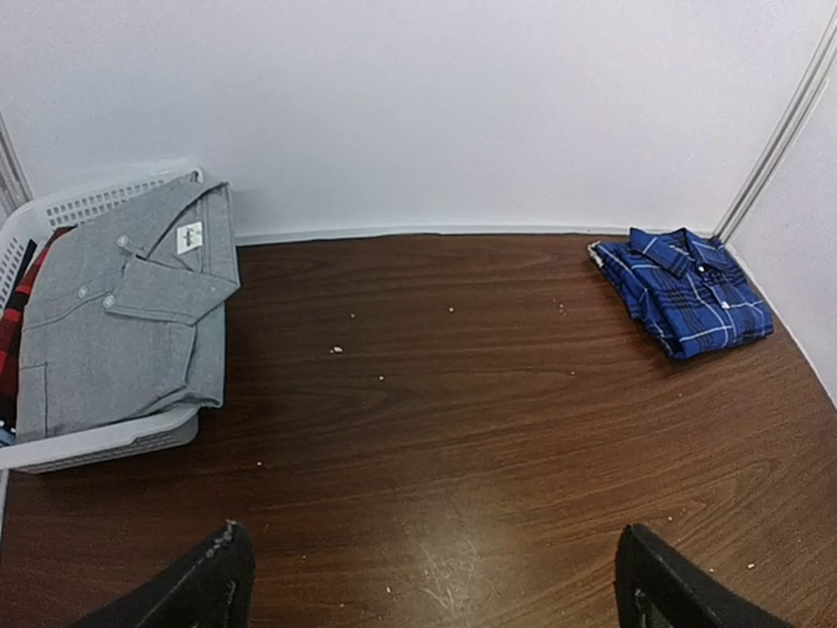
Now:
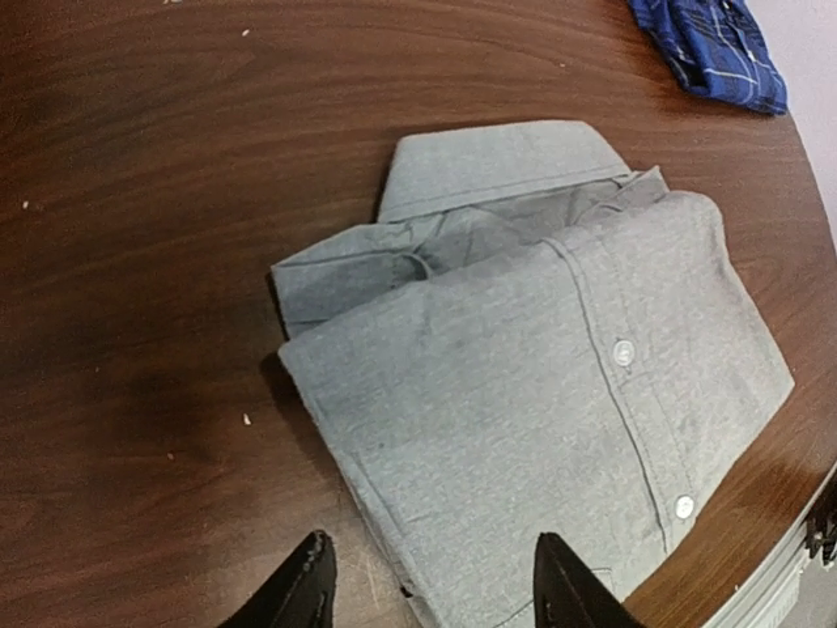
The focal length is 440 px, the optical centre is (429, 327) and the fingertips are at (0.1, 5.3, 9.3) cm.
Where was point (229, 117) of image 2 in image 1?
[377, 430]
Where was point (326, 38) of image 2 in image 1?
[426, 381]
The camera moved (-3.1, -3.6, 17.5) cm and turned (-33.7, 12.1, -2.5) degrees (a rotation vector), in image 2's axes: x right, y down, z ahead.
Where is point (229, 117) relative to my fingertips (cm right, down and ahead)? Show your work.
Match in image 1: (377, 430)
Lens distortion: too large to triangulate
Depth by eye ≈ 18.2 cm
Right of the camera ≈ -9.7 cm
Down from the camera ≈ -10.2 cm
Offset = (right, down, depth) - fingertips = (-9.7, -10.2, 18.2) - (0.1, 5.3, 9.3) = (-9.8, -15.5, 8.9) cm
Between the fingers? no
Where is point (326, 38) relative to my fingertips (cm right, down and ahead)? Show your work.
Match in image 1: (426, 381)
Lens distortion: too large to triangulate
Depth by eye ≈ 20.4 cm
Right of the camera ≈ -5.7 cm
Down from the camera ≈ -16.0 cm
Offset = (right, down, depth) - fingertips = (-5.7, -16.0, 20.4) - (0.1, 5.3, 9.3) = (-5.8, -21.3, 11.1) cm
Between the fingers? no
